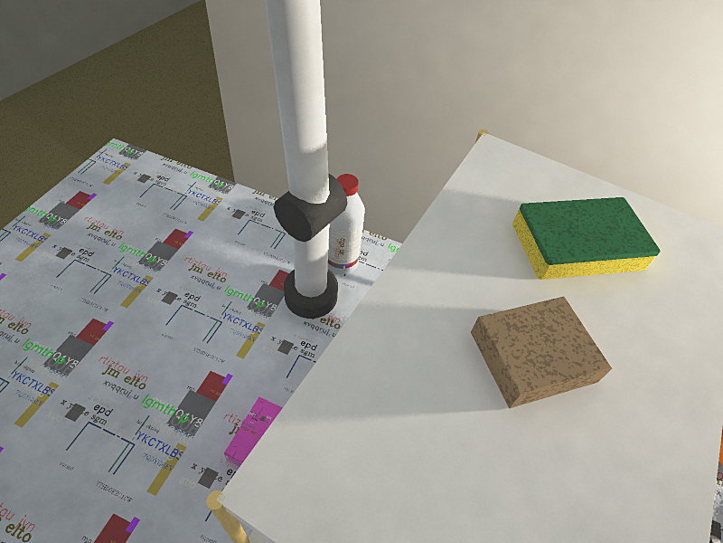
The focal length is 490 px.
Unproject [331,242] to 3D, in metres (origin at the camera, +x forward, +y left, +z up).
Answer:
(0.729, 0.045, 0.043)

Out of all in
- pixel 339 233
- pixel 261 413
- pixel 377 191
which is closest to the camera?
pixel 261 413

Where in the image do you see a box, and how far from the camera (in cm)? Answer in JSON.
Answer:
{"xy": [539, 351], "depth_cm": 33.4}

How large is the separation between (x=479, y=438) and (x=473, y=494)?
1.38 inches

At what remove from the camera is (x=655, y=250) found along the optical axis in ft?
1.302

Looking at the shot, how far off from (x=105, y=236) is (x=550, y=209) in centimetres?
68.1

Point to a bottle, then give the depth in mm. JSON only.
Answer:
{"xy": [346, 230], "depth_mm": 700}

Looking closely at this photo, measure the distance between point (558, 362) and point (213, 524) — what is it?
0.432 m

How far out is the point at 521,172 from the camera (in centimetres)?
48.3

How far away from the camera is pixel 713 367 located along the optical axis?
36.4 cm

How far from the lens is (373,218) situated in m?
1.343

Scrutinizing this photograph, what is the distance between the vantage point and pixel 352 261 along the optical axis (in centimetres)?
76.2

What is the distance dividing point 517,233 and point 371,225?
95.0 centimetres

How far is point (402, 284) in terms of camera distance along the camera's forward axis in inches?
15.28

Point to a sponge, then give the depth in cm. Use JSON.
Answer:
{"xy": [583, 237], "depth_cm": 39.9}

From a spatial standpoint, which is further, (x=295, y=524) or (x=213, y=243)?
(x=213, y=243)

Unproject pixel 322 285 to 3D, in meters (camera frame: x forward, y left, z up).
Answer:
(0.698, 0.056, -0.020)

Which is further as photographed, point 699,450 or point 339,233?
point 339,233

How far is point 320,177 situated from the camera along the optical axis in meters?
0.542

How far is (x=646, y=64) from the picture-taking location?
2.680 ft
